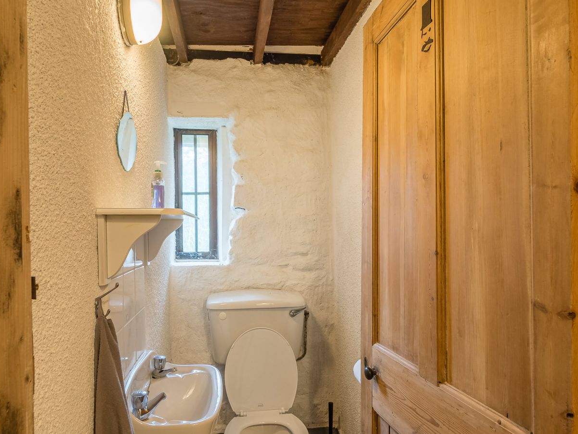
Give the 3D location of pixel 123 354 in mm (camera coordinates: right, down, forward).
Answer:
(-493, 408, 1100)

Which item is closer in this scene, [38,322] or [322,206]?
[38,322]

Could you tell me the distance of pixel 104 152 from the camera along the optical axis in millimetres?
951

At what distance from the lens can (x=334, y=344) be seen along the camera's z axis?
204 cm

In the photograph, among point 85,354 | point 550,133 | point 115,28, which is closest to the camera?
point 550,133

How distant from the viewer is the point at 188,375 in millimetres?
1393

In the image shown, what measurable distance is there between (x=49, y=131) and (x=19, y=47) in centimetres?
32

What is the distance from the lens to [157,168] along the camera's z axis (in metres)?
1.46

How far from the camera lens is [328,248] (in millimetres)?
2072

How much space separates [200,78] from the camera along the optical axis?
6.59ft

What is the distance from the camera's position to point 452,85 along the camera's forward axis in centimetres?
75

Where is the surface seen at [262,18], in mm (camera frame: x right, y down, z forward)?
(-113, -856, 1587)

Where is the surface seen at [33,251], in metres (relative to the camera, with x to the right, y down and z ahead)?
(-0.40, 0.05, 0.58)

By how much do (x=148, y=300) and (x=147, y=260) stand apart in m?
0.18

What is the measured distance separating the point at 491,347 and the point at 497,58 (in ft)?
1.67

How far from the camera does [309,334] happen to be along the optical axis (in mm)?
2061

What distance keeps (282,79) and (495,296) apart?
1718 mm

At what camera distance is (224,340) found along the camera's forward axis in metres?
1.81

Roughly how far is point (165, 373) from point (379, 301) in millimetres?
869

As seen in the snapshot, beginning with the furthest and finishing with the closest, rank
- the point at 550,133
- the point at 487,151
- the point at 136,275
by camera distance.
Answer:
the point at 136,275 → the point at 487,151 → the point at 550,133

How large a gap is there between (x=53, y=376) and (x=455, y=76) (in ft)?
3.09

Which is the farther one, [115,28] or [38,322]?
[115,28]

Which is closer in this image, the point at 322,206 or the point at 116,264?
the point at 116,264
